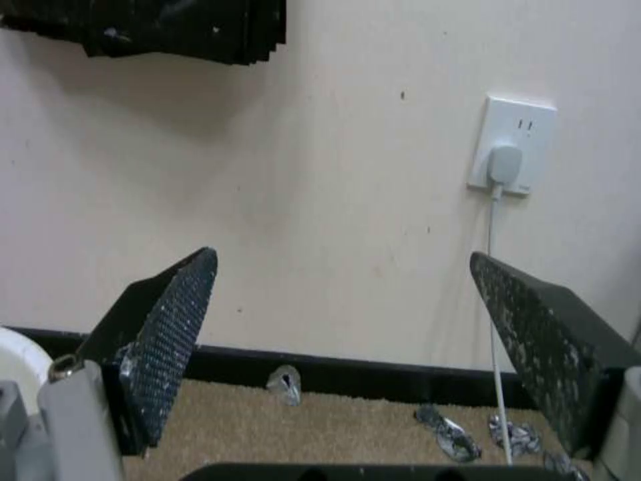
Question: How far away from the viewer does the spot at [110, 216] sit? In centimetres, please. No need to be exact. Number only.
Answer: 43

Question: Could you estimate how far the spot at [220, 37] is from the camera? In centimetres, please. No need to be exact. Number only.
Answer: 28

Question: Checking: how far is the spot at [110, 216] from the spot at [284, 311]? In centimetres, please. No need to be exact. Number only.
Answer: 26

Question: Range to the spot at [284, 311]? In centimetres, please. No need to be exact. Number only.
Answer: 48

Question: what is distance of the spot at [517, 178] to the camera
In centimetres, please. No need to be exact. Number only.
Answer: 39

